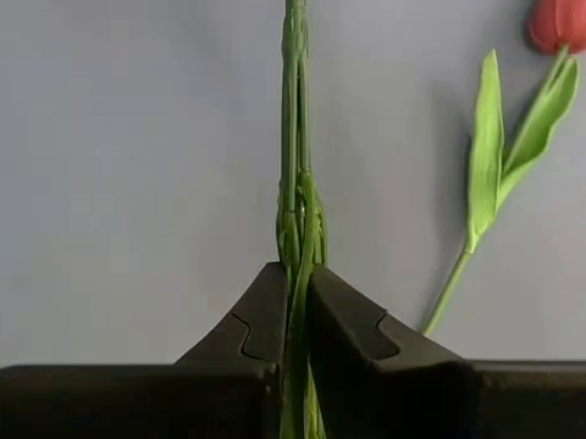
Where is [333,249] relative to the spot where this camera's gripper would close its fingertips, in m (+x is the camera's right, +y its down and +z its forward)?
(0.022, 0.001, 0.131)

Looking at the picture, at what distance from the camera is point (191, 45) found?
23.1 centimetres

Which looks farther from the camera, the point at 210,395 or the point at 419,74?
the point at 419,74

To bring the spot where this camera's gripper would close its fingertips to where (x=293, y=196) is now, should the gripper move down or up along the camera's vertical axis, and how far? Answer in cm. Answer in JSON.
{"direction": "up", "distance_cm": 2.3}

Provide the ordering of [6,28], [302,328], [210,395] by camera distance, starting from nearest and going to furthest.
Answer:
1. [210,395]
2. [302,328]
3. [6,28]

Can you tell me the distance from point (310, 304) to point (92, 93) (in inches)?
8.42

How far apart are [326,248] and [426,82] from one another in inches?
4.44

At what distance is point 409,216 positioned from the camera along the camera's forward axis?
0.786 ft

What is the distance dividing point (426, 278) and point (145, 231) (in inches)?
6.79

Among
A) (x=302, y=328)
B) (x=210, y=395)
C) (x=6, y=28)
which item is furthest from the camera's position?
(x=6, y=28)

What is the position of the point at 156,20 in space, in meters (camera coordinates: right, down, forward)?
(-0.082, -0.120, 0.230)

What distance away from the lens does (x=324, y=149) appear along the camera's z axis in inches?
9.31

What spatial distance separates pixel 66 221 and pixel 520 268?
0.278 m

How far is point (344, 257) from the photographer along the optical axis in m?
0.241

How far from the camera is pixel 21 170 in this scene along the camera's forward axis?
0.237 m

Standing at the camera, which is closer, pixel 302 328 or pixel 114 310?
pixel 302 328

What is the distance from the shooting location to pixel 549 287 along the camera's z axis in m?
0.243

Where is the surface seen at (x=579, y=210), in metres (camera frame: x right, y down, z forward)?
(0.165, -0.005, 0.240)

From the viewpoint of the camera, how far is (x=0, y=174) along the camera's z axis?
23.7 centimetres

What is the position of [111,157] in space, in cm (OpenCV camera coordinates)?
(-11.2, -3.8, 23.6)

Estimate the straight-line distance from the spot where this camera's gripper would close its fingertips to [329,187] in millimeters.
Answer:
134

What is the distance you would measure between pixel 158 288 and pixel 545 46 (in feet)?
0.847

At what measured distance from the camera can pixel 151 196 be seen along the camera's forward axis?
23.8cm

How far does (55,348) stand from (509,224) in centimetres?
29.1

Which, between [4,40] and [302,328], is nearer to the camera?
[302,328]

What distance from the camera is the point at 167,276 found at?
24.1cm

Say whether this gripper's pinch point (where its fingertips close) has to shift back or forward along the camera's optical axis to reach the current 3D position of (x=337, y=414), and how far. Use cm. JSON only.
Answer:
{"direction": "back", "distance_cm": 3.2}
